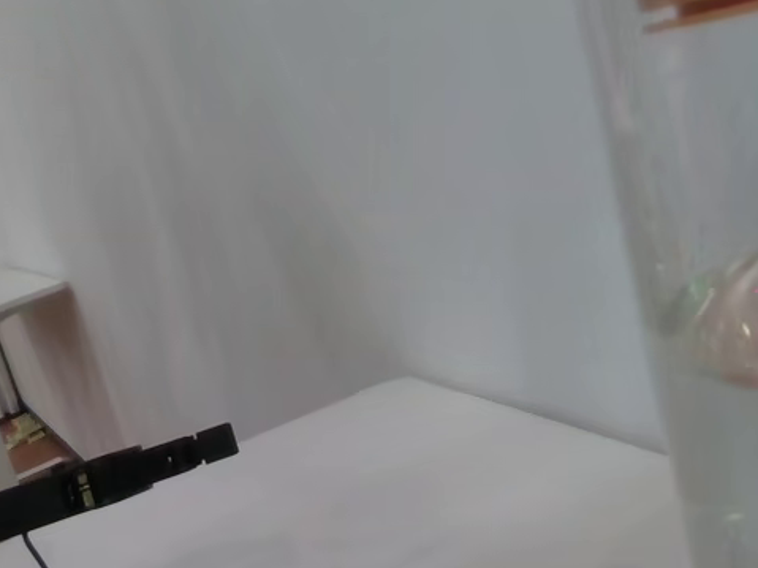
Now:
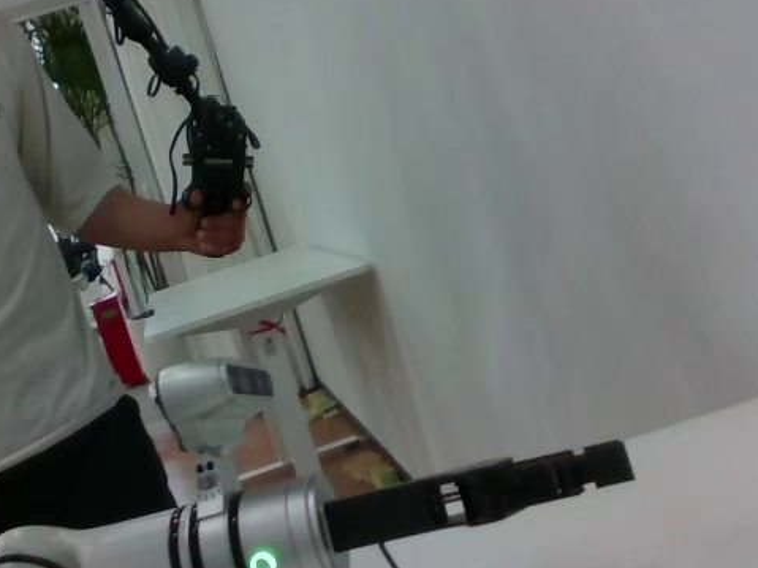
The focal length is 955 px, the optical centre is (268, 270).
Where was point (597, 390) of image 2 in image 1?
[265, 389]
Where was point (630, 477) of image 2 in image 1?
[235, 450]
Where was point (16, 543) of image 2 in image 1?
out of view
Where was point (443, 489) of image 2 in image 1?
[80, 480]
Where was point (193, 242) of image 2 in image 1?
out of view
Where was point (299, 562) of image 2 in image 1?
out of view
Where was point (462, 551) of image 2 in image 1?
[125, 544]
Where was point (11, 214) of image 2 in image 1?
out of view
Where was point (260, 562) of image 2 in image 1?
out of view
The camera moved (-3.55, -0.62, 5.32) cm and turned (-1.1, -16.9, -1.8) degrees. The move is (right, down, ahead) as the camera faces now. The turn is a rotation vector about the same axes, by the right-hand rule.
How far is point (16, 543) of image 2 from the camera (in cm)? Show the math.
Match in image 1: out of view, so can't triangulate
Depth by eye ≈ 50.6 cm
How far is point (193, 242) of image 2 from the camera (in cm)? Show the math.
Match in image 1: out of view, so can't triangulate
Depth by eye ≈ 117.0 cm
